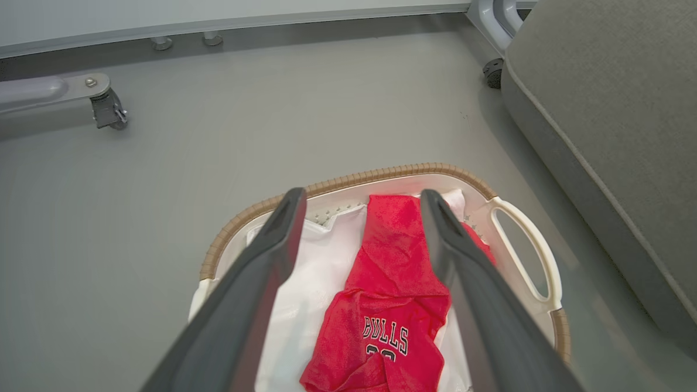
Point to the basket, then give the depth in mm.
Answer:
[390,173], 296 mm

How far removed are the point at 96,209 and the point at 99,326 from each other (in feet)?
0.522

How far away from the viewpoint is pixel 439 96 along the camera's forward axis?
0.564m

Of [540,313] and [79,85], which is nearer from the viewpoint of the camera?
[540,313]

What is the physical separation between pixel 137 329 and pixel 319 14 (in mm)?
576

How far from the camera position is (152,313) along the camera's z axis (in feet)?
1.151

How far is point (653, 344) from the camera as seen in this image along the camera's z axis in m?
0.389

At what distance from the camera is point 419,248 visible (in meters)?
0.295

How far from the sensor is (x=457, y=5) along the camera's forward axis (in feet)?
1.979

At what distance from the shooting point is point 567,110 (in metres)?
0.379

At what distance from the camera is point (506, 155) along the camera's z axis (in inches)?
20.34

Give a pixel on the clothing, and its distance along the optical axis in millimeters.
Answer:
(390,285), 313 millimeters

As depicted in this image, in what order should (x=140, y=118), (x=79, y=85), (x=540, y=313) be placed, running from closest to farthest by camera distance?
(x=540, y=313) → (x=79, y=85) → (x=140, y=118)

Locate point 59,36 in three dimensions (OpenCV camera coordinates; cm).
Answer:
(-46.1, -25.4, 42.5)

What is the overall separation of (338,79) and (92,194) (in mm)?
443

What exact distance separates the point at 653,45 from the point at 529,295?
298 millimetres

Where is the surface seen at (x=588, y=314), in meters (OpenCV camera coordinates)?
(0.348, 0.173, 0.401)

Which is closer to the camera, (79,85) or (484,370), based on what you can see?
(484,370)

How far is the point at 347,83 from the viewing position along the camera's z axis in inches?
21.79
